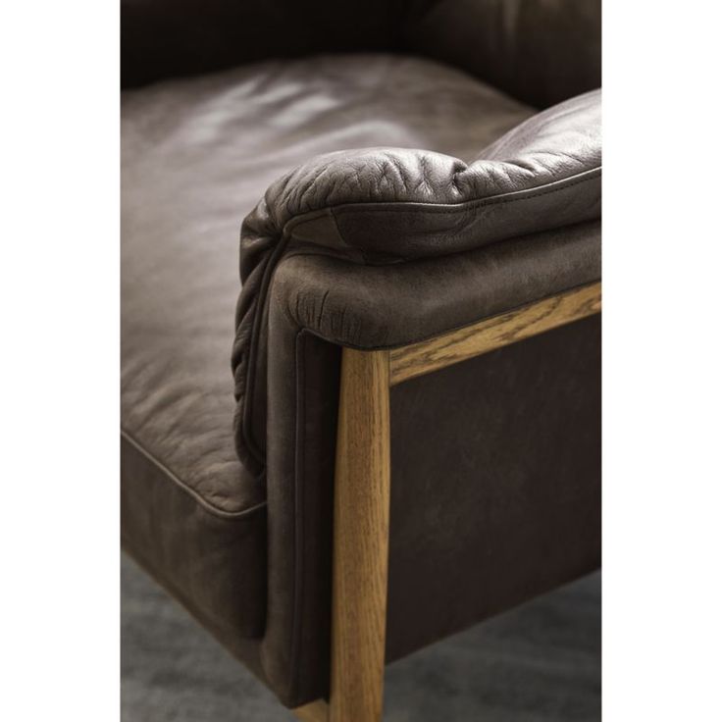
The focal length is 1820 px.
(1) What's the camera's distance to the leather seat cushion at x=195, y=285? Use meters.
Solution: 2.02 m
